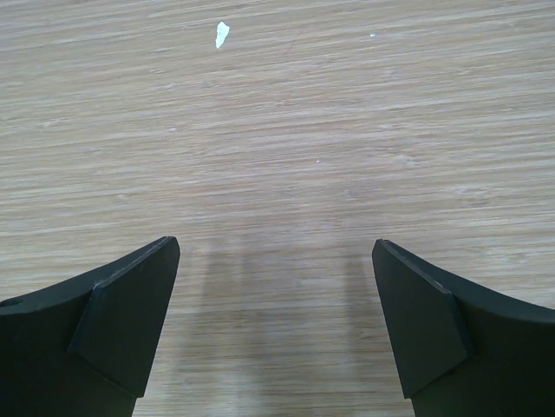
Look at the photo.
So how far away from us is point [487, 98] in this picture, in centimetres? 21.5 cm
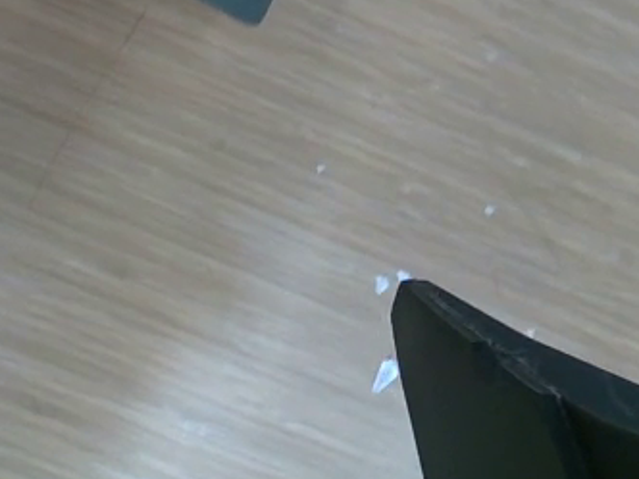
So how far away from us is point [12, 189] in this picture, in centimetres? 31.4 cm
